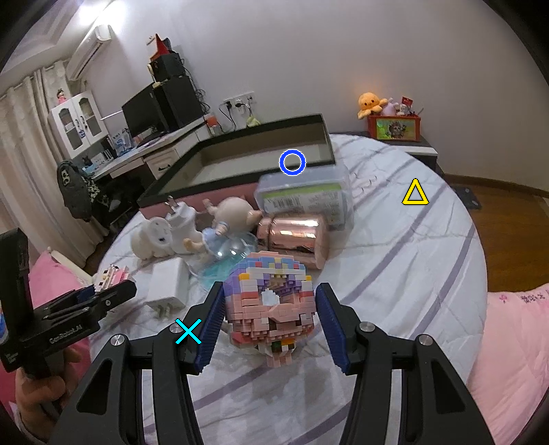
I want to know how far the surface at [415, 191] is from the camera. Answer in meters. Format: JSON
{"answer_m": 0.210}
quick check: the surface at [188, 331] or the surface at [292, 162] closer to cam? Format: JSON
{"answer": "surface at [188, 331]"}
